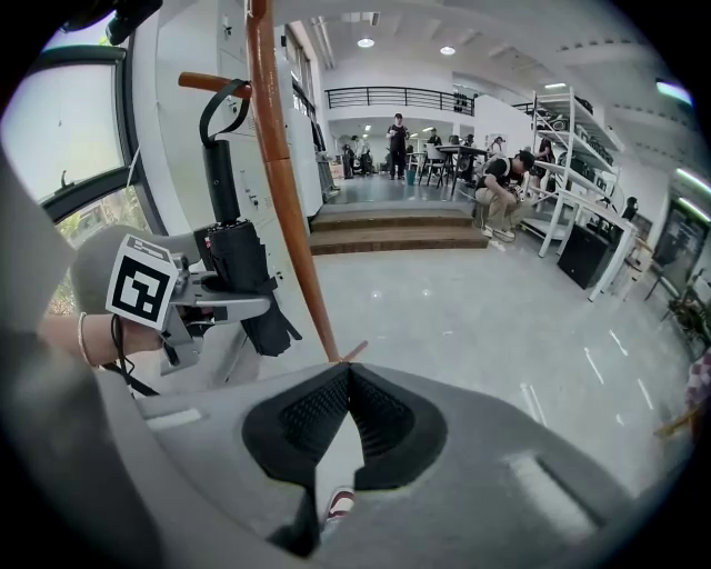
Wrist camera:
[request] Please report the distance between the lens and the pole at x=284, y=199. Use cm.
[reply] 17.5
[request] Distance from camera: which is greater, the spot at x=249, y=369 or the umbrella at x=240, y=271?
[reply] spot at x=249, y=369
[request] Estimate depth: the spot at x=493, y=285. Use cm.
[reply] 99.7
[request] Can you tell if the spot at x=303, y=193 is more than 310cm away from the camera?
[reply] No
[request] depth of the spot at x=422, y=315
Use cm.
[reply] 86.8
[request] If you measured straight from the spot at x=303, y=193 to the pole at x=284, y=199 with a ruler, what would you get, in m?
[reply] 1.431
